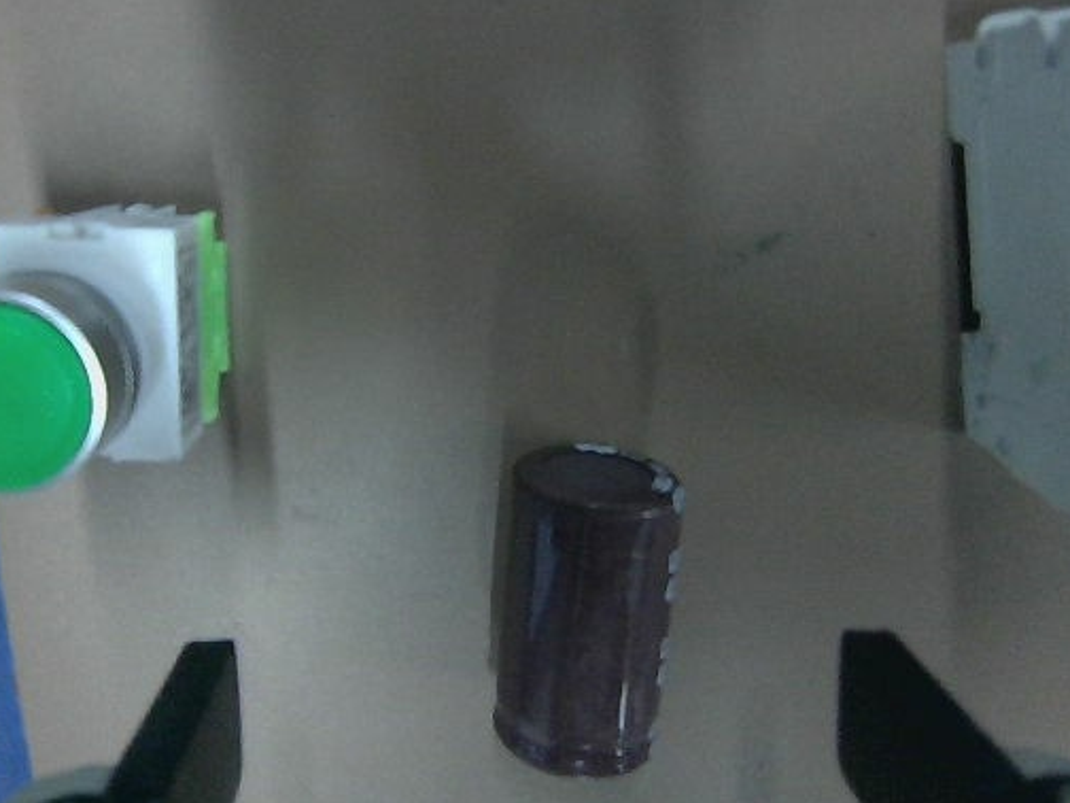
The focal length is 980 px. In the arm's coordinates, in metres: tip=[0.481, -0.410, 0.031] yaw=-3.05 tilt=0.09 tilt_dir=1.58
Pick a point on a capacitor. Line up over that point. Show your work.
Capacitor: at (591, 568)
Where the gripper would land: (526, 631)
Offset right in the picture ≈ 0.010 m
Offset up in the picture ≈ 0.013 m
Picture right, in the arm's axes = (cos(yaw), sin(yaw)) = (cos(-3.05), sin(-3.05)) = (-0.996, -0.091)
Picture up, in the arm's axes = (-sin(yaw), cos(yaw)) = (0.091, -0.996)
Move = offset right × picture right + offset up × picture up = 0.010 × (-0.996, -0.091) + 0.013 × (0.091, -0.996) = (-0.009, -0.014) m
New position = tip + move = (0.481, -0.410) + (-0.009, -0.014) = (0.472, -0.424) m
Length of the move = √((-0.009)² + (-0.014)²) = 0.017 m
Lined up already (within 0.02 m)? 0.017 < 0.02, so yes
